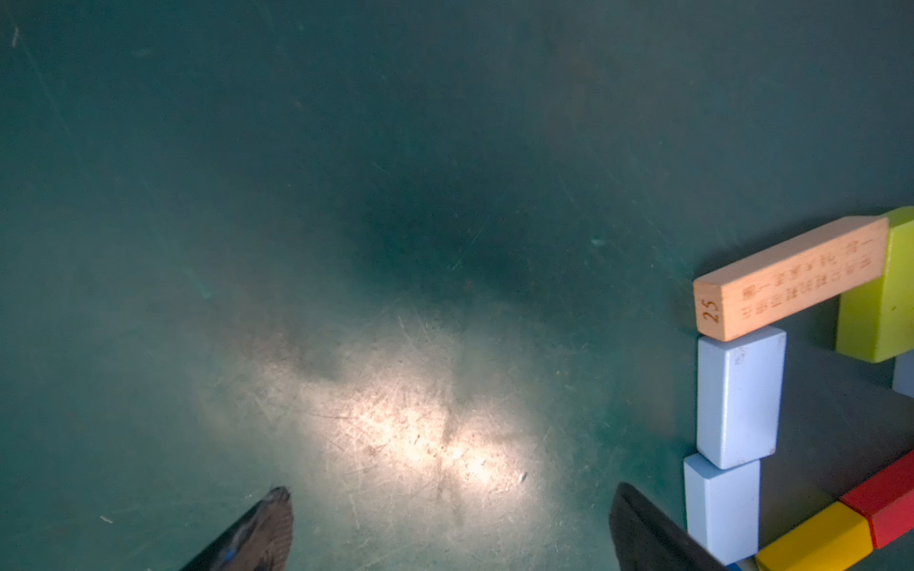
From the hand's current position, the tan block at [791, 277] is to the right.
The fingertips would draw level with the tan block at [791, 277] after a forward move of 5.6 centimeters.
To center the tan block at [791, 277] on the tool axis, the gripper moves 13.6 centimeters right and 3.6 centimeters up.
